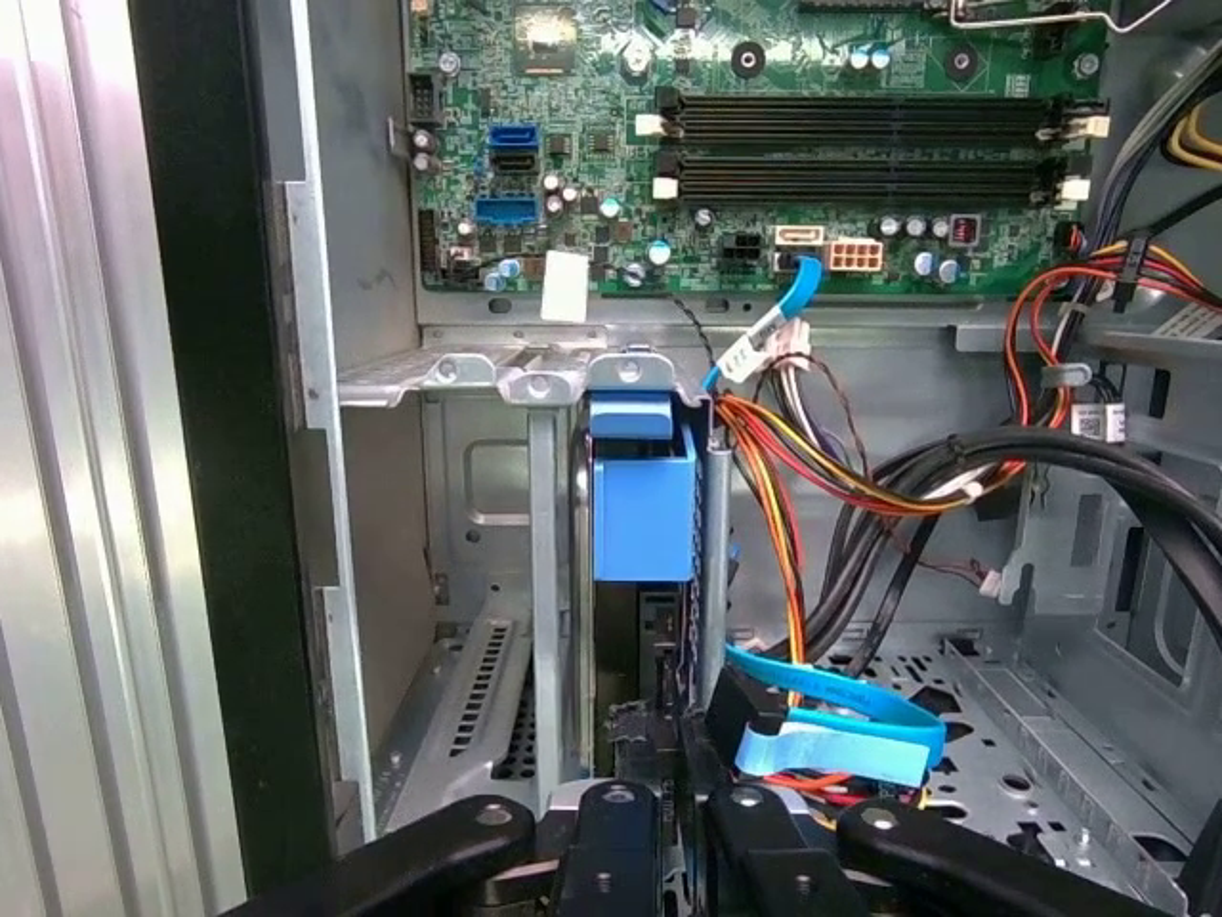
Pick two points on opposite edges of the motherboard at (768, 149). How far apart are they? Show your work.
Physical size ≈ 24.2 cm
Endpoints: (411, 149), (1089, 149)
Size in pixels = 1089 - 411 = 678 px
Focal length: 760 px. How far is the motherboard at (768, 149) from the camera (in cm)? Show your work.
Depth = focal length · physical size / size in pixels = 760 · 24.2 / 678 = 27.1 cm
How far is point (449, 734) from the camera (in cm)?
23.8
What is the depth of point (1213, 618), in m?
0.196
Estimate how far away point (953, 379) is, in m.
0.309
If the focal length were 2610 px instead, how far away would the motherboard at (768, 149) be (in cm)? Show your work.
Depth = focal length · physical size / size in pixels = 2610 · 24.2 / 678 = 93.2 cm
